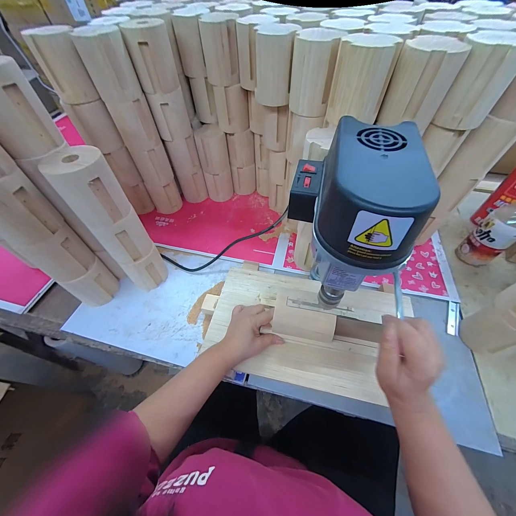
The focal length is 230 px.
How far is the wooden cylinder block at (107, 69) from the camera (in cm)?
43.2
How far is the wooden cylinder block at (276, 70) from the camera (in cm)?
40.7
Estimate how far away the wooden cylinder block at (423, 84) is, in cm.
33.9
